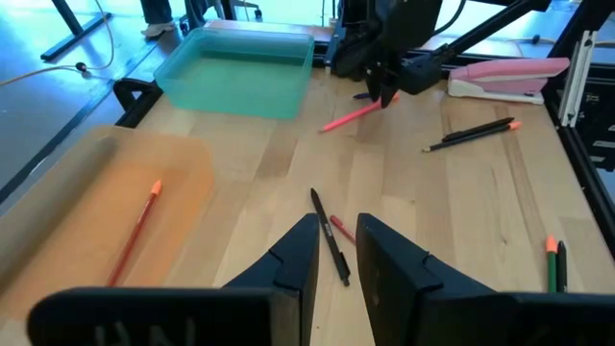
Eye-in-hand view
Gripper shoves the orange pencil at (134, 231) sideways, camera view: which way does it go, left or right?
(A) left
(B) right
(A) left
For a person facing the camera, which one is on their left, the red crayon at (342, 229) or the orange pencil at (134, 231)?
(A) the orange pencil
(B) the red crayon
(B) the red crayon
